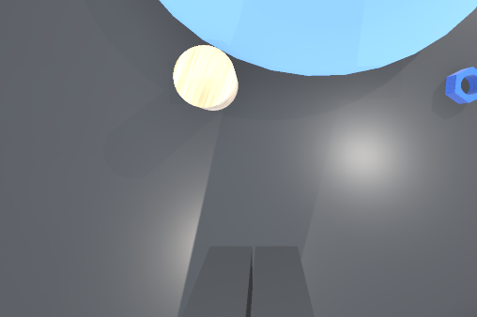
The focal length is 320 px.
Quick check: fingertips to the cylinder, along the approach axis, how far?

The cylinder: 0.067 metres.

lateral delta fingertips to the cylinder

Around 0.027 metres to the left.

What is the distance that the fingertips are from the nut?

My estimate: 0.189 metres.

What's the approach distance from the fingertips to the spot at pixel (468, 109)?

About 0.113 metres along the axis.

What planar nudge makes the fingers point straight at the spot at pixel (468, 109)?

0.136 metres to the right and 0.055 metres up should do it.

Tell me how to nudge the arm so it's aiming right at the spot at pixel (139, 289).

0.079 metres to the left and 0.064 metres down.

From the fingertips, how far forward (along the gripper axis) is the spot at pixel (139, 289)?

0.098 metres or so.

